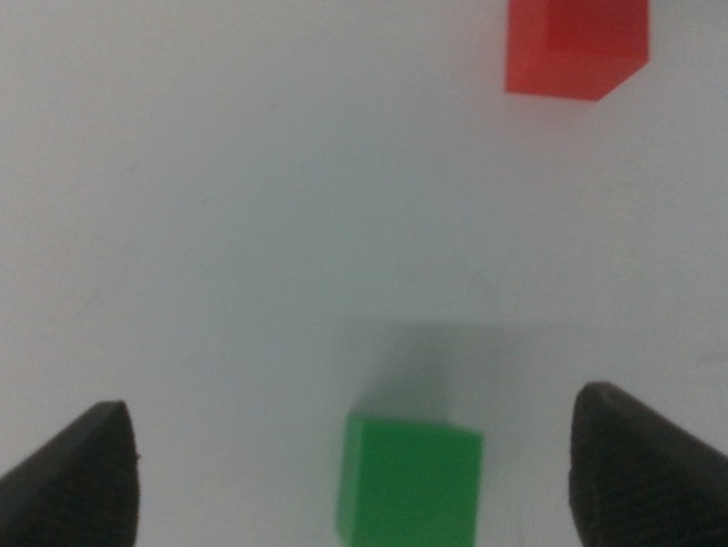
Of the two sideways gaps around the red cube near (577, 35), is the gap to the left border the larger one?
Yes.
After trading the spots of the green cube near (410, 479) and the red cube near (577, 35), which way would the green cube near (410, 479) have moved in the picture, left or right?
Right.
